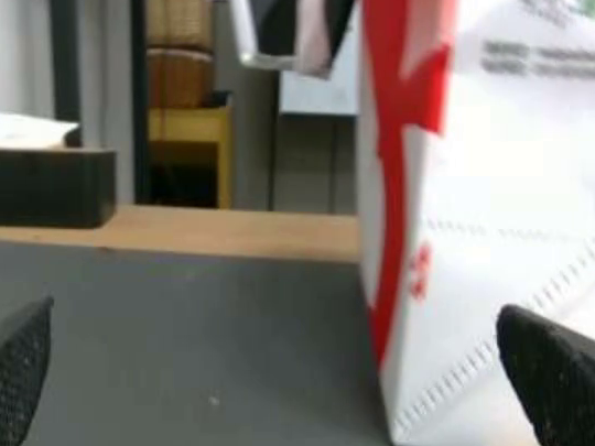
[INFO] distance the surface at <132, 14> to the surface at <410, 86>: 1.20m
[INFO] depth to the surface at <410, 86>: 0.30m
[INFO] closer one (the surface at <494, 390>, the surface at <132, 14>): the surface at <494, 390>
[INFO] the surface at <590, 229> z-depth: 0.28m
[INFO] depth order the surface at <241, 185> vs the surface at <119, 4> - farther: the surface at <241, 185>
